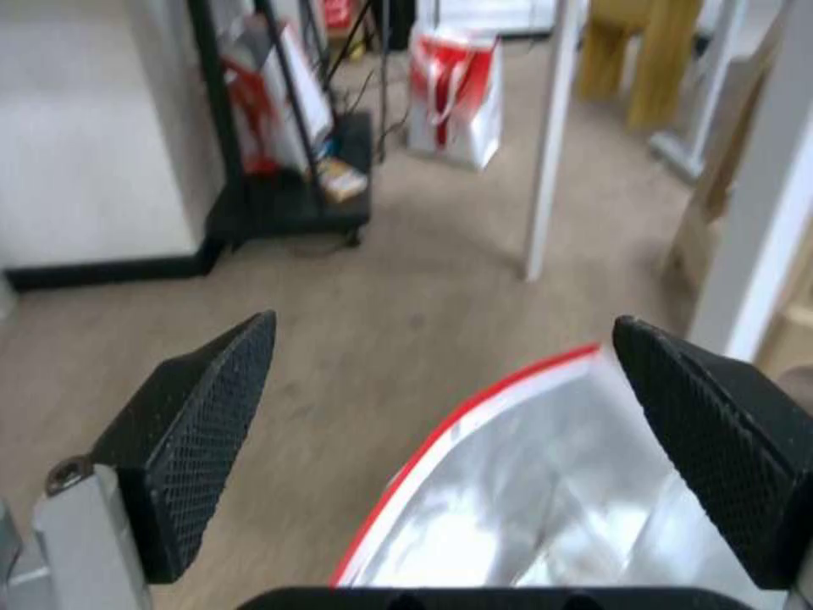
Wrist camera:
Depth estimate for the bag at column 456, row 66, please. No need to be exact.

130 centimeters

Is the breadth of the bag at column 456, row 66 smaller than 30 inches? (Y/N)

Y

